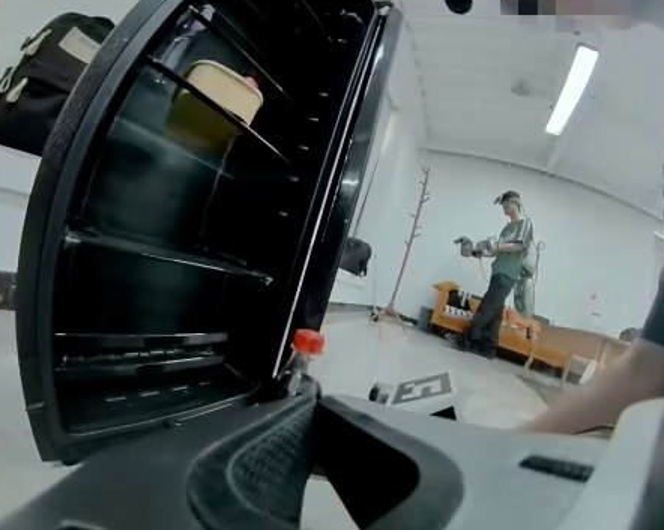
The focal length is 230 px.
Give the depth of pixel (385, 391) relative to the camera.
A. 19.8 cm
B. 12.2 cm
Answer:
A
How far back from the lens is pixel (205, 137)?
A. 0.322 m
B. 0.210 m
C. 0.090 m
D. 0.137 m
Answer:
A
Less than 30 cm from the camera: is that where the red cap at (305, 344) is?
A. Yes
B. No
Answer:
A
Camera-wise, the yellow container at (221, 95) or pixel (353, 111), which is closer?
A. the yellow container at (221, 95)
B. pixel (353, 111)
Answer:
A
